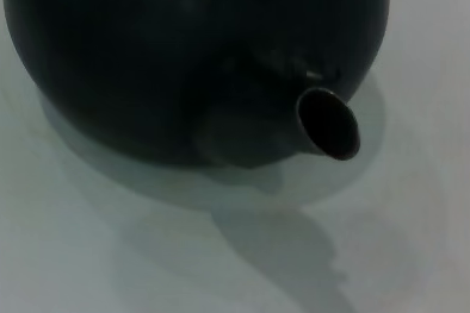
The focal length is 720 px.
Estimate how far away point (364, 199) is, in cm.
26.0
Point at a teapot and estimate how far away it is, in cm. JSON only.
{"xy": [197, 2], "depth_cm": 19.6}
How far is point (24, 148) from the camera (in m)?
0.255
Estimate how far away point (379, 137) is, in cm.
28.1
